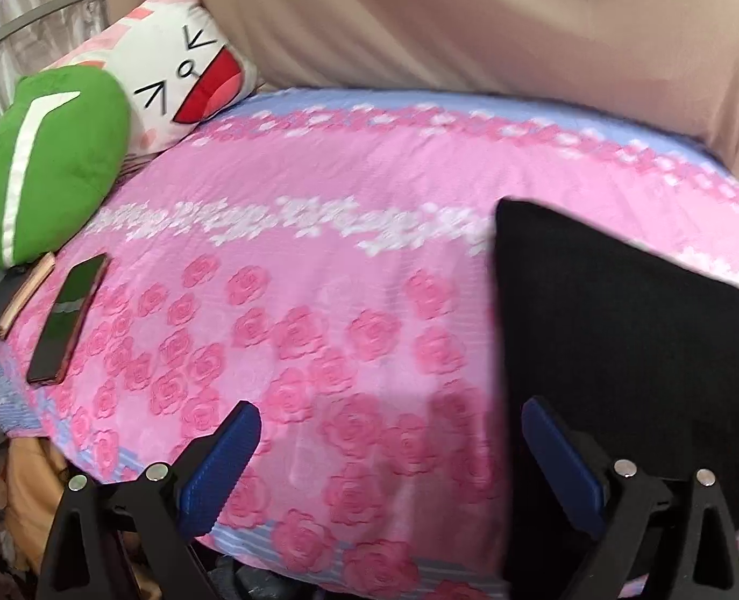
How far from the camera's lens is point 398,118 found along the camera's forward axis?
44.1cm

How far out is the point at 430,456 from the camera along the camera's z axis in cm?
15.2

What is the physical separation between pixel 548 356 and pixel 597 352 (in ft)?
0.088

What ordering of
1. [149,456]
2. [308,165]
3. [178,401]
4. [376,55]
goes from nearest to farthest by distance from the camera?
[149,456] → [178,401] → [308,165] → [376,55]

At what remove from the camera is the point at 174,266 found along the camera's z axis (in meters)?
0.266

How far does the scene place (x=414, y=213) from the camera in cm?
28.0

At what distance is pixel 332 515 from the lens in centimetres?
13.4

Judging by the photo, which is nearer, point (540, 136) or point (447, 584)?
point (447, 584)

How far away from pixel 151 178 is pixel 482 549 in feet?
1.913

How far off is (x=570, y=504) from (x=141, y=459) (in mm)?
219

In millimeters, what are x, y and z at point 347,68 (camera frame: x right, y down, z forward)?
(-47, -433, 507)

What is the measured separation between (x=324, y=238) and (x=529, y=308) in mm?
169

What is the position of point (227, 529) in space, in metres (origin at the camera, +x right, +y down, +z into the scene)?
(-0.075, 0.117, 0.129)

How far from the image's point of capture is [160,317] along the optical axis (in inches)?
8.95

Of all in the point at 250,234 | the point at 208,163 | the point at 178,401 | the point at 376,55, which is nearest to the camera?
the point at 178,401

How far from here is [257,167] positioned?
14.66 inches

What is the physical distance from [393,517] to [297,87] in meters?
0.728

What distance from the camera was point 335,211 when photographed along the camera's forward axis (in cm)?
29.2

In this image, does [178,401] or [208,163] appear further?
[208,163]

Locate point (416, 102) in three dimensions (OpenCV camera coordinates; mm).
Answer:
(75, -336, 487)

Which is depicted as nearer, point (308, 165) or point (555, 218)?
point (555, 218)

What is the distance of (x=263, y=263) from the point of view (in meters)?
0.256

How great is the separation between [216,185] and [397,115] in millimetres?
285
